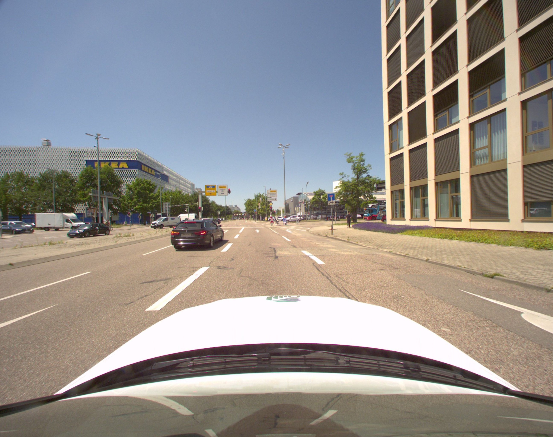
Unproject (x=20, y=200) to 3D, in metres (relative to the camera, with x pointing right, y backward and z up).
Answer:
(-76.01, -60.54, 4.78)

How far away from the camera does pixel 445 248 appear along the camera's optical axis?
8.86 meters

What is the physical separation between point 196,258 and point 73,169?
103 metres

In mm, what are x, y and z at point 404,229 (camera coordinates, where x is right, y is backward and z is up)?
(9652, -16130, -960)

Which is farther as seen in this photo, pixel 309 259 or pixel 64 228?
pixel 64 228

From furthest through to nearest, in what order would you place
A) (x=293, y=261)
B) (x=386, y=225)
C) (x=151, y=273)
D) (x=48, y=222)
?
(x=48, y=222)
(x=386, y=225)
(x=293, y=261)
(x=151, y=273)

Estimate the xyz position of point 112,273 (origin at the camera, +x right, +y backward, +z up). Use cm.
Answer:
(-500, -617, -164)

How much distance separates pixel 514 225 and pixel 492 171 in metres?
3.51

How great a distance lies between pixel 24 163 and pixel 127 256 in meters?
109

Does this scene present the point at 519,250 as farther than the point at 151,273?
Yes

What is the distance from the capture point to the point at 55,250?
1039 cm

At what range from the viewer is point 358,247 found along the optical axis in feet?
34.8

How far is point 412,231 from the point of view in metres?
15.2

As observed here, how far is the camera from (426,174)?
58.7 ft

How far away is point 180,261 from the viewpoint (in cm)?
756

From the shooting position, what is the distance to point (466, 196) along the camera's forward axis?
14485 millimetres

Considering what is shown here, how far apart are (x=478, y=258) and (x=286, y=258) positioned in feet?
21.1

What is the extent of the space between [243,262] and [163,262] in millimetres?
2904

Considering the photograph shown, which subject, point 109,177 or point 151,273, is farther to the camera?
point 109,177

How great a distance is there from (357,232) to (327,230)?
13.6ft

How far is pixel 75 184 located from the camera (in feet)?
219

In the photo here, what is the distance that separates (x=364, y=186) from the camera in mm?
31247

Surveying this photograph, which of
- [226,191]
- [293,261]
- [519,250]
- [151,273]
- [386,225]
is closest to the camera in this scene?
[151,273]
